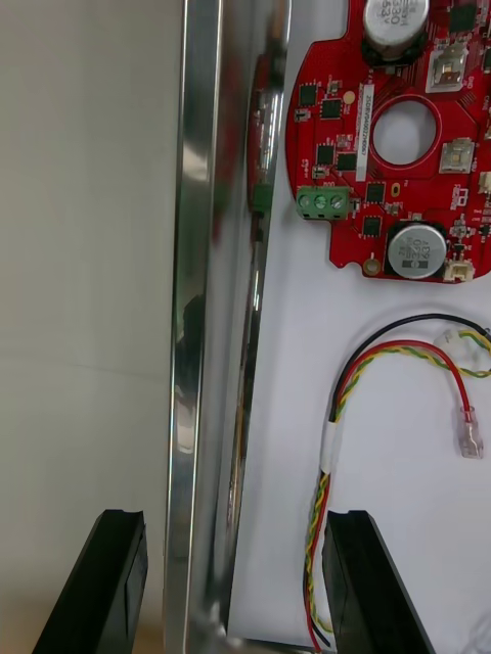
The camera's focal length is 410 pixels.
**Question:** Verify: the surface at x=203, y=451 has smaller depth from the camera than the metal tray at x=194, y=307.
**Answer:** No.

